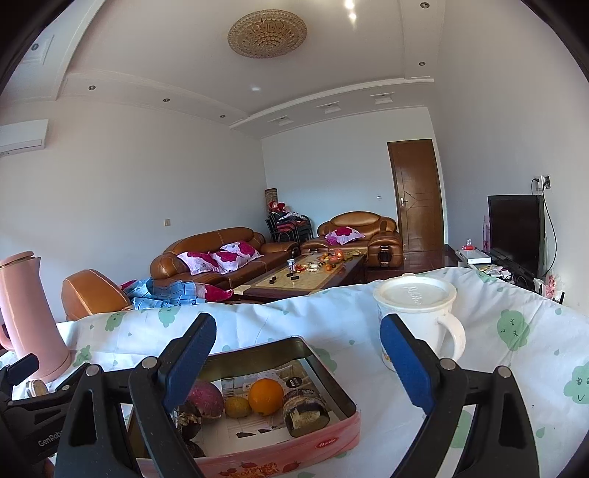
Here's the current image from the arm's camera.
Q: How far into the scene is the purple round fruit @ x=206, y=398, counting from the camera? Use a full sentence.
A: From the viewpoint of this photo, the purple round fruit @ x=206, y=398 is 0.6 ft away.
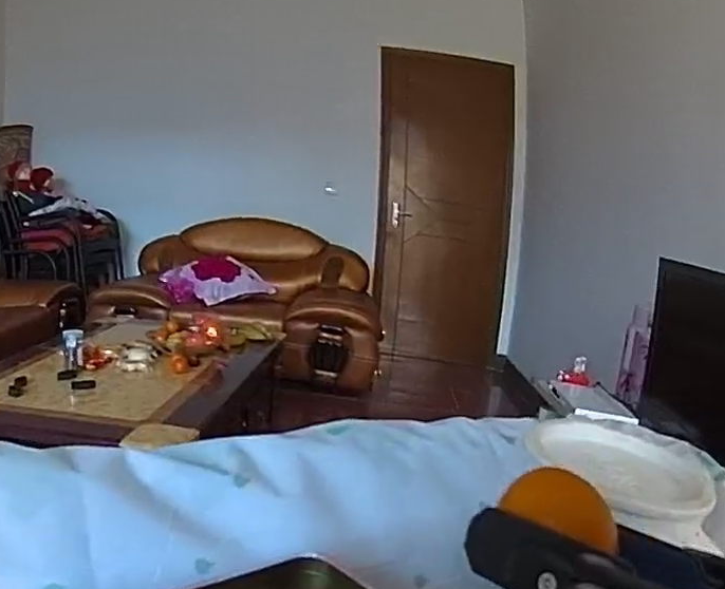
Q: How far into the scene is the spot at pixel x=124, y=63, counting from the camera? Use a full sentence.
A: From the viewpoint of this photo, the spot at pixel x=124, y=63 is 13.6 ft away.
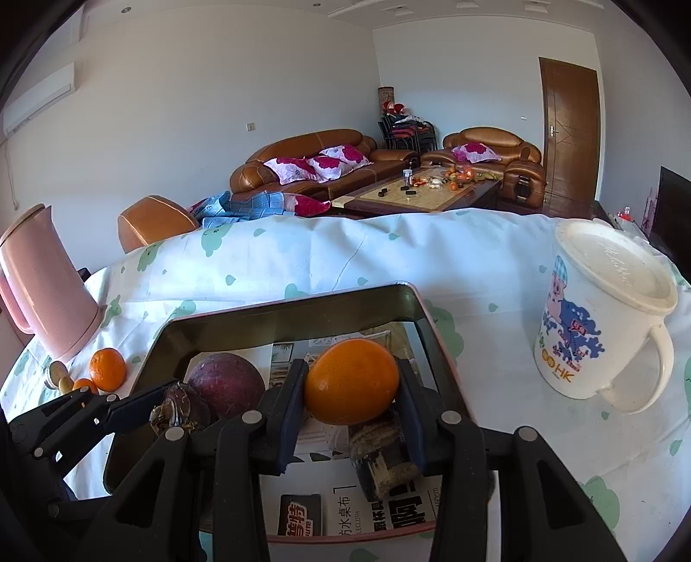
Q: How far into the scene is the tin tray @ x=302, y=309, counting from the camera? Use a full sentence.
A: From the viewpoint of this photo, the tin tray @ x=302, y=309 is 0.6 ft away.
